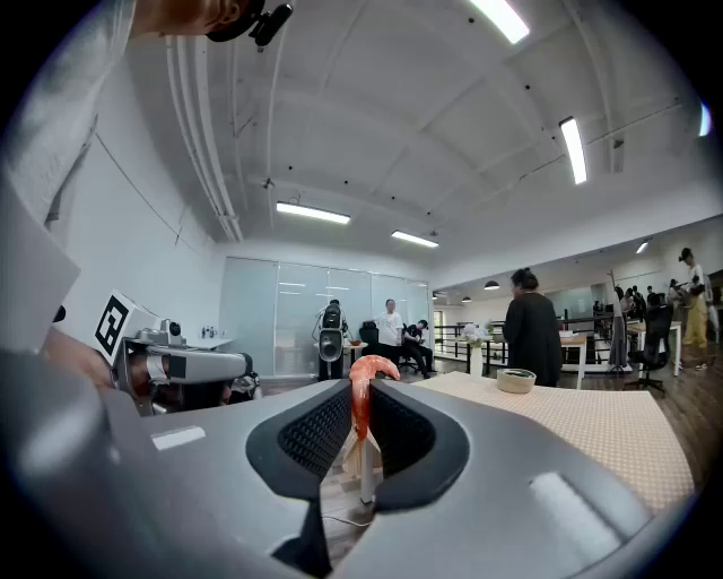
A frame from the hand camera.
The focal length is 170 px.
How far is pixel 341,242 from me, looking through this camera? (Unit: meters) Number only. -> 3.955
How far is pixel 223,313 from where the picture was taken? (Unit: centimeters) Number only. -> 264.5
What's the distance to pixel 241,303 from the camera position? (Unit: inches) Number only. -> 111.3
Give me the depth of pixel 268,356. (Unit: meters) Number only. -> 2.880
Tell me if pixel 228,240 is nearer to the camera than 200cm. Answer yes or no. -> no
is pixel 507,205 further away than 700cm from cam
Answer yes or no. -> no
